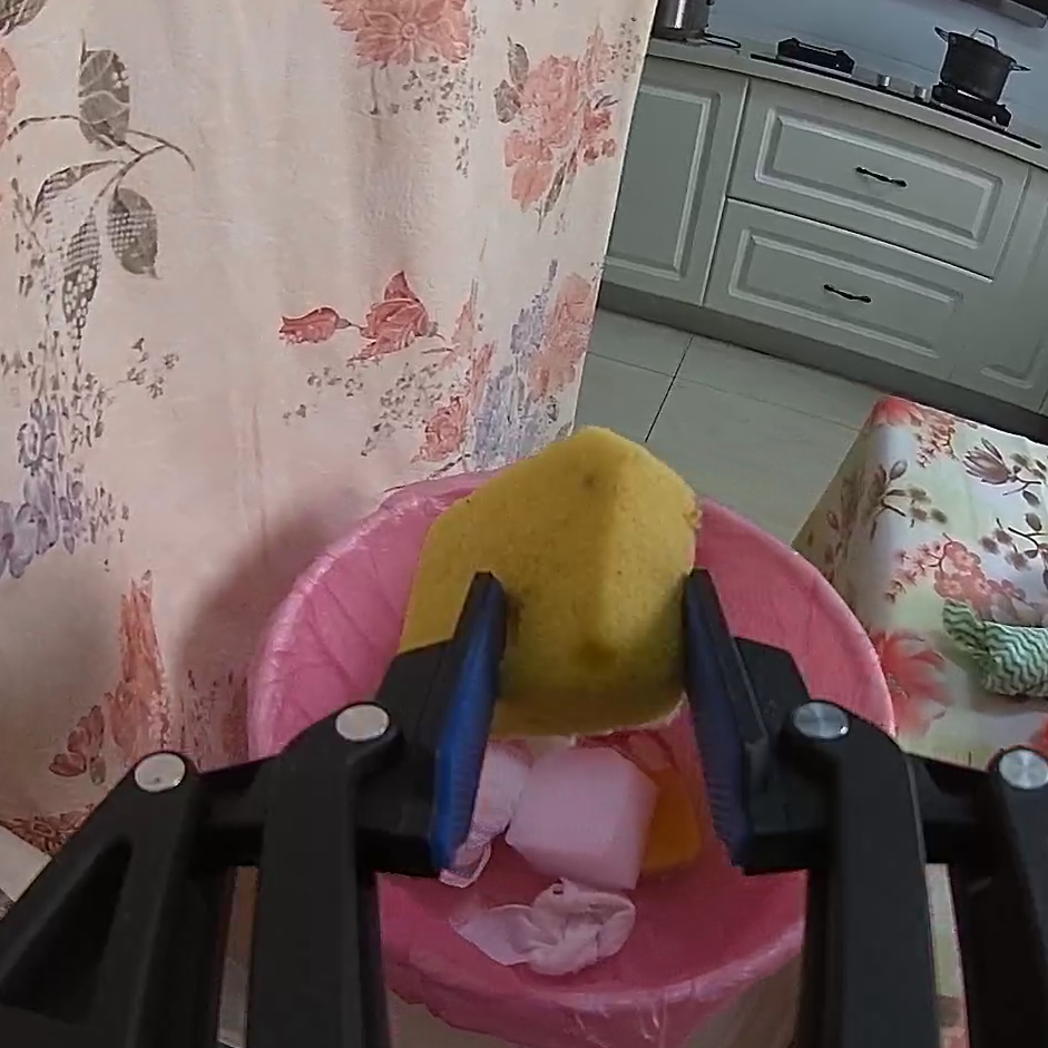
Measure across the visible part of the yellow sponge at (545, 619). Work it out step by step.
Real size: about 5.5 cm
Opposite edges: (535, 734), (562, 440)
Apparent size = sqrt((562 - 535)^2 + (734 - 440)^2) = 295 px
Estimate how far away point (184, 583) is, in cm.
23.2
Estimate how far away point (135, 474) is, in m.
0.20
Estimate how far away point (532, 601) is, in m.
0.11
